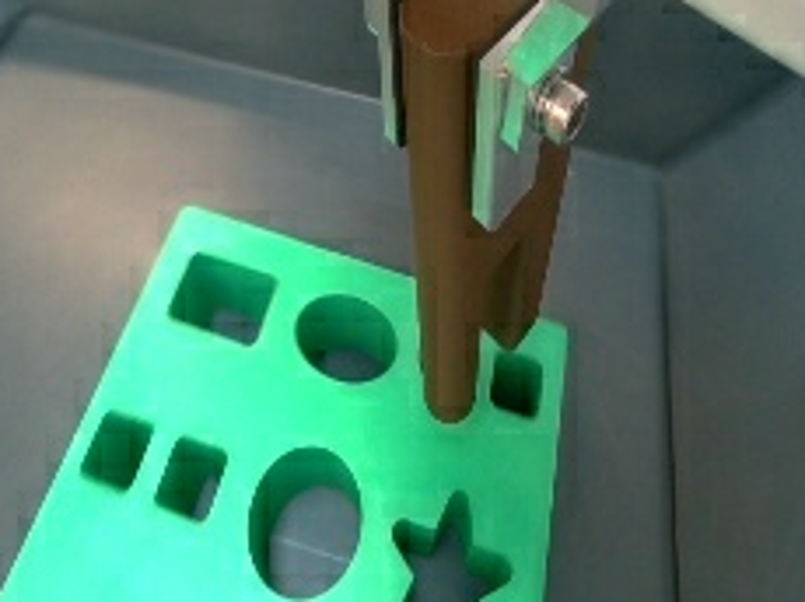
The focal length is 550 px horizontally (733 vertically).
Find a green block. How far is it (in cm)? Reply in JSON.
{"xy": [222, 400], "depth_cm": 27.6}
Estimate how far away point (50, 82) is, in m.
0.428
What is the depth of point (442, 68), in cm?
11.5
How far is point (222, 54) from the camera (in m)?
0.443
